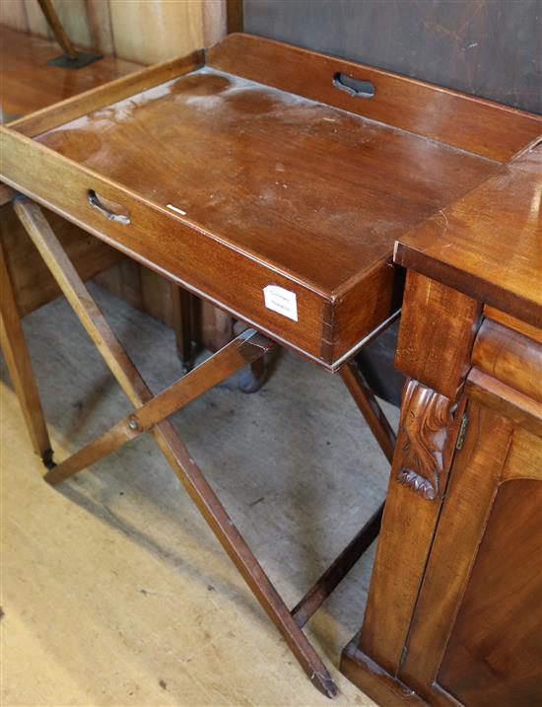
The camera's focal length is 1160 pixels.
Where along the depth axis is the tray handle cutout located at (x=107, y=208), counting from the camera, in feet? Leave out the unit.
Answer: 5.5
Distance from the carved corbel located at (x=424, y=439) to the tray handle cutout located at (x=107, y=208), in feet? Leave out the unit.
Answer: 1.9
Looking at this photo, is the spot at pixel (x=289, y=398) farther from the camera than the carved corbel? Write 1 for yes and 0 for no.
Answer: 1
Which is nearer in depth, the spot at pixel (x=186, y=119) or the spot at pixel (x=303, y=462)?
Answer: spot at pixel (x=186, y=119)
Is the spot at pixel (x=257, y=421) nearer than 11 feet to the camera or not? Write 1 for yes and 0 for no.
Answer: 1
